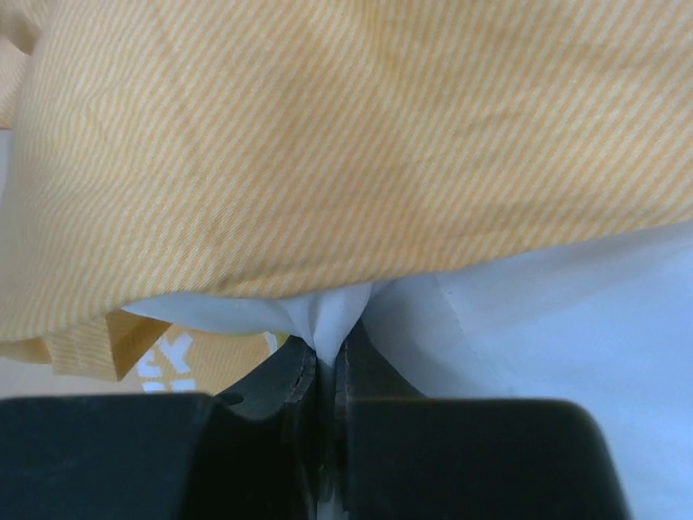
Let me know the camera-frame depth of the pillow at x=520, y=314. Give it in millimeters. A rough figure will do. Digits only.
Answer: 112
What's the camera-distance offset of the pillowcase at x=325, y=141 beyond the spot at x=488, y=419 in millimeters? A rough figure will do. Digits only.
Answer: 60
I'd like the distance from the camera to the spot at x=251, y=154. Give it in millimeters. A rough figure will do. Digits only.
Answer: 94
